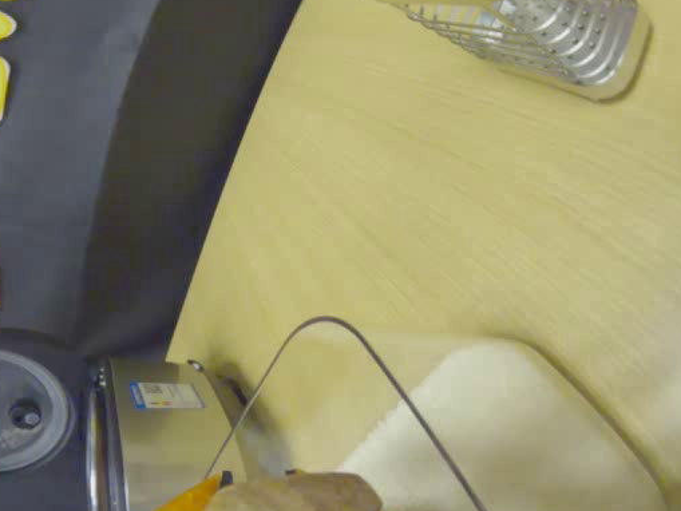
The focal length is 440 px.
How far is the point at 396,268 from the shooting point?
0.335m

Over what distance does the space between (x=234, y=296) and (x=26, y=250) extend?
363mm

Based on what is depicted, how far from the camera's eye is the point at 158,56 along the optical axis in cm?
47.7

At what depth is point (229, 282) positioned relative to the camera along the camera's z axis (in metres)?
0.581

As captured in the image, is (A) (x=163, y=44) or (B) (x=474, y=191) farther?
(A) (x=163, y=44)

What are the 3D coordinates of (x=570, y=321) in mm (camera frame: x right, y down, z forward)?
(128, 35, 216)

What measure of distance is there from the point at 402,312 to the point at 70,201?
1.674 feet

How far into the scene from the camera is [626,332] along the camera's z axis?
0.189 m

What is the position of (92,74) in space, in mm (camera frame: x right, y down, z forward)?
(-291, -278, 452)

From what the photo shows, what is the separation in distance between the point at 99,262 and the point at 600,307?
688 mm

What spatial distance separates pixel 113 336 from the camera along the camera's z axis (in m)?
0.759

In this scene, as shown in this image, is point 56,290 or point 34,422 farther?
point 56,290

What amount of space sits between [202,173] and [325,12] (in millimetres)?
320

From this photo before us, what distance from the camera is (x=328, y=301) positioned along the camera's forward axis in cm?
39.4

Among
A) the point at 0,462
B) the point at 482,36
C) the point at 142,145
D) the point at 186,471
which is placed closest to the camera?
the point at 482,36

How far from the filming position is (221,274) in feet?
2.000

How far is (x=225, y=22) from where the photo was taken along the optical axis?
0.489m
